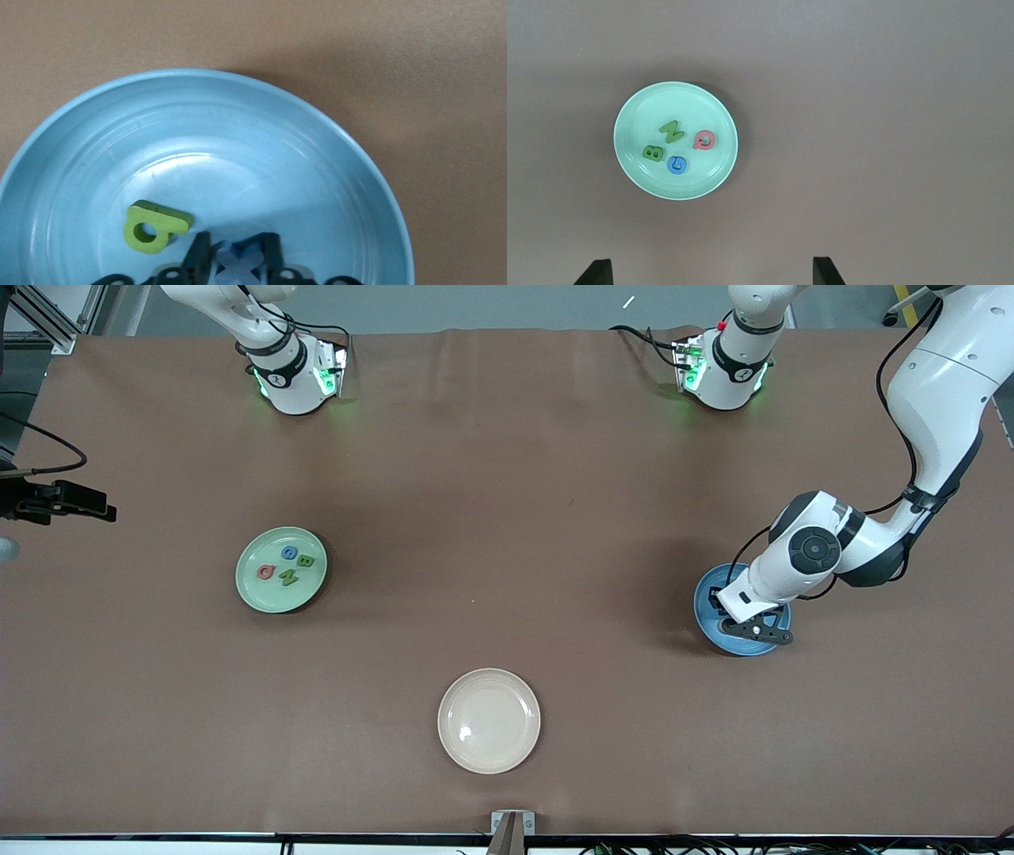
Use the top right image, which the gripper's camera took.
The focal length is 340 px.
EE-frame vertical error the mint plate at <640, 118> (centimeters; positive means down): -5.0
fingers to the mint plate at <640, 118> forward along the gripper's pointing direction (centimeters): 39.8
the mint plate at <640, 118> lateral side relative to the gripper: left
